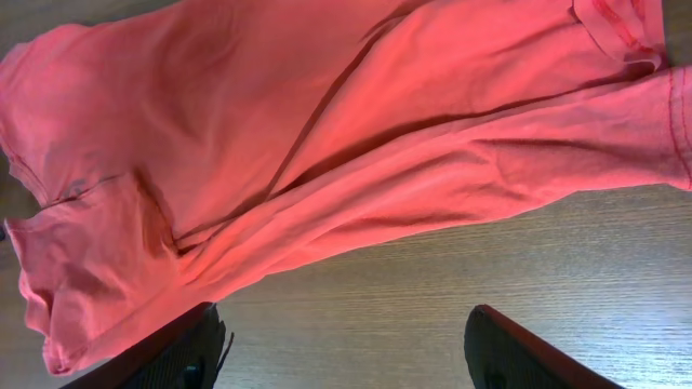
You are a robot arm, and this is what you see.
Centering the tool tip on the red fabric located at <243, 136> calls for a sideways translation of 9.8 centimetres to the left.
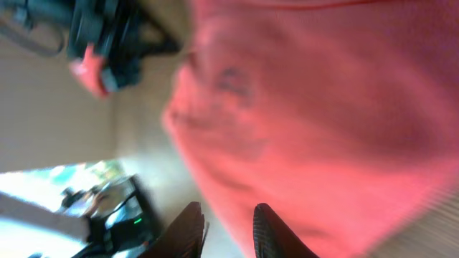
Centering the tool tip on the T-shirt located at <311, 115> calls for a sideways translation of 5.6 centimetres to the right.
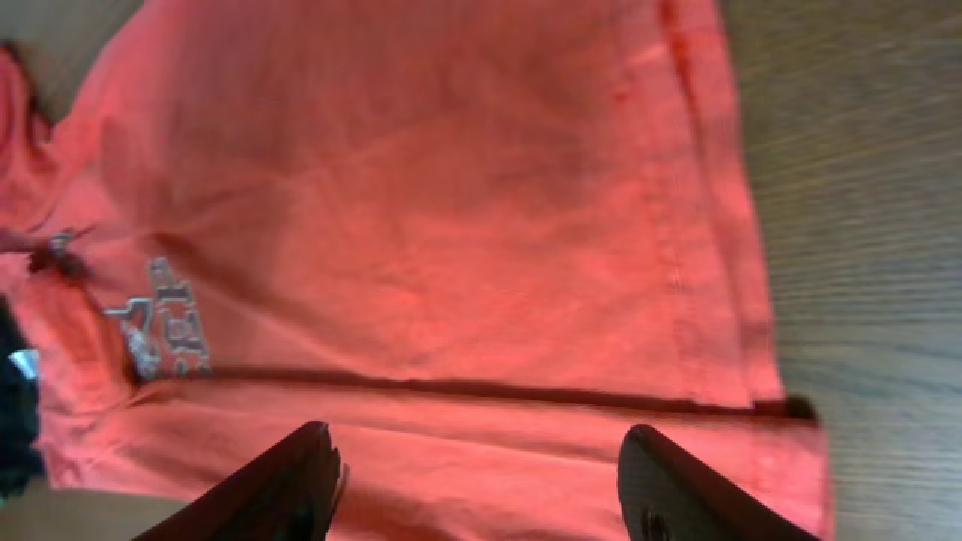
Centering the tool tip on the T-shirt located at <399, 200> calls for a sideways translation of 3.6 centimetres to the left.
